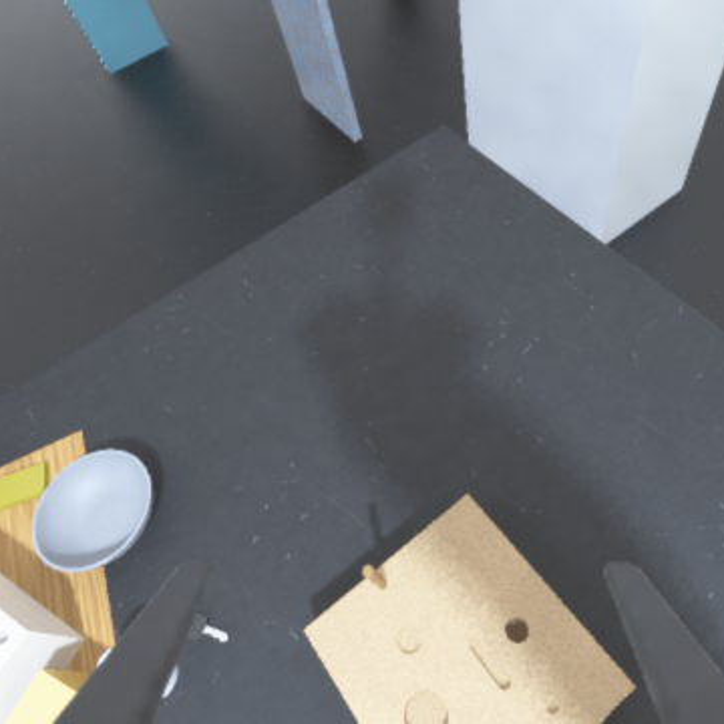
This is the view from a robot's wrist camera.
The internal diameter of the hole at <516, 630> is 18 mm.
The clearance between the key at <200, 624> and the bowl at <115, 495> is 83 mm.
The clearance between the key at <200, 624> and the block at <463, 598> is 80 mm.
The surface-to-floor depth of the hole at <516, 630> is 23 mm.
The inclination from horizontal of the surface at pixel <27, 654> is 90°.
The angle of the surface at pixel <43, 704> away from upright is 90°.
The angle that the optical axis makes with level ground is 57°.
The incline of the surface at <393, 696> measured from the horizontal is 0°.
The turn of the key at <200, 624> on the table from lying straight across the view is 21°.
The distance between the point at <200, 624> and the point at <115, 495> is 165 mm.
